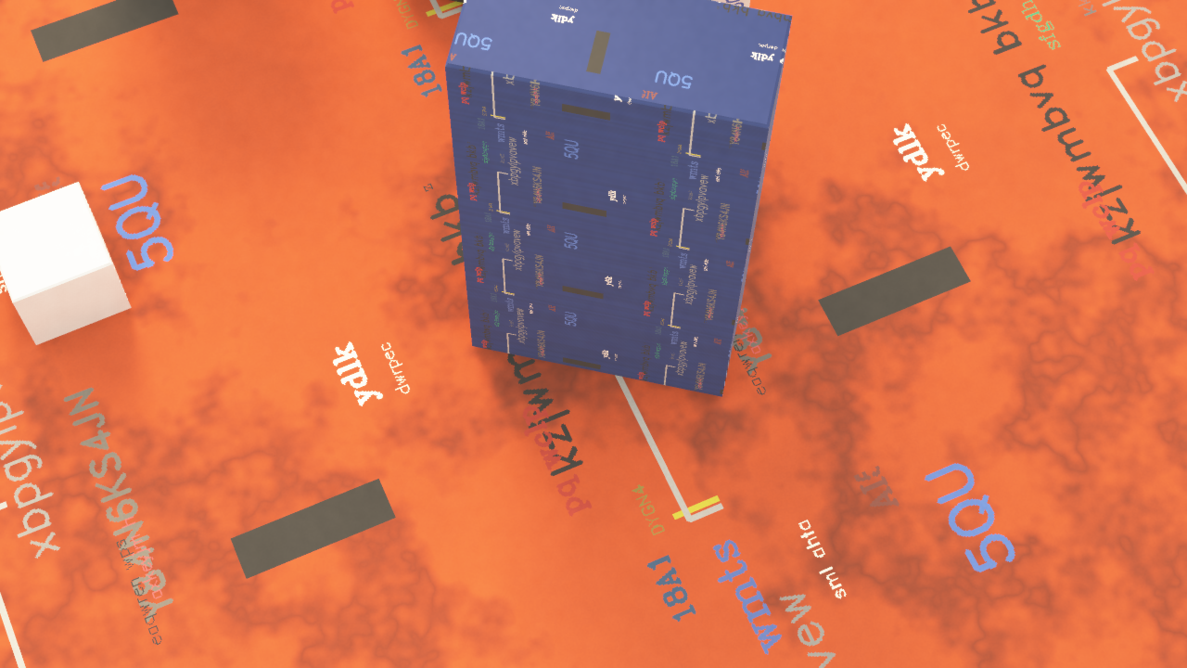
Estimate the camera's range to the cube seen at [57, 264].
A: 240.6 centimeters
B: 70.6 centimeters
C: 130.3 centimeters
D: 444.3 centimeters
B
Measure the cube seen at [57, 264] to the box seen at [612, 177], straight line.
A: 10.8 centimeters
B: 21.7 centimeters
B
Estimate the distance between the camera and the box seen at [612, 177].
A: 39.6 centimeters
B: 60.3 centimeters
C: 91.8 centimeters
B
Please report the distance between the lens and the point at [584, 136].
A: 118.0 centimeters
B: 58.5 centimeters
B
